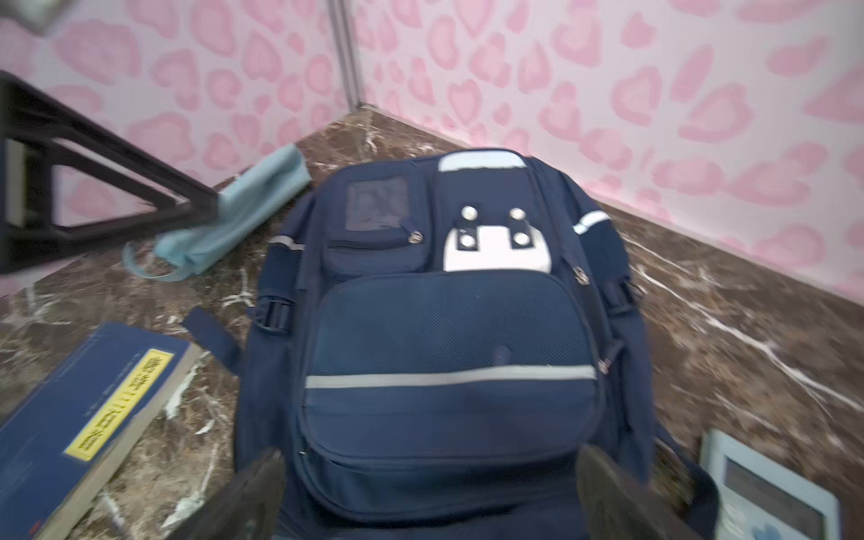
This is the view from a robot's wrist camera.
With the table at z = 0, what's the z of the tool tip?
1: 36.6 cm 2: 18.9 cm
2: 18.9 cm
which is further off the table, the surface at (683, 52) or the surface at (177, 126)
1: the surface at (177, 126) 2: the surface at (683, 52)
2: the surface at (683, 52)
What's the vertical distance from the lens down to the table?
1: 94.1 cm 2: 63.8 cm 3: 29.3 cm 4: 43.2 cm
3: 29.3 cm
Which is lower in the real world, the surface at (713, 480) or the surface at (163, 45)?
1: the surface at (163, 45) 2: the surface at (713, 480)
2: the surface at (713, 480)
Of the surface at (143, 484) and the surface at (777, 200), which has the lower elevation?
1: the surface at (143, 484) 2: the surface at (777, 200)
1: the surface at (143, 484)
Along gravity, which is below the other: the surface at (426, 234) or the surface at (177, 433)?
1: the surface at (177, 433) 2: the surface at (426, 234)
1: the surface at (177, 433)
